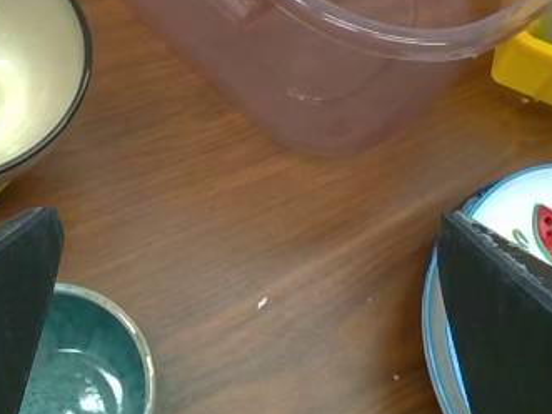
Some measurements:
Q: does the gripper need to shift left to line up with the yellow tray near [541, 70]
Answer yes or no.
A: No.
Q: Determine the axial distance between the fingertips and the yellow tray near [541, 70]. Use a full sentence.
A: The yellow tray near [541, 70] lies ahead of the gripper tips, along the gripper axis, by 10.6 inches.
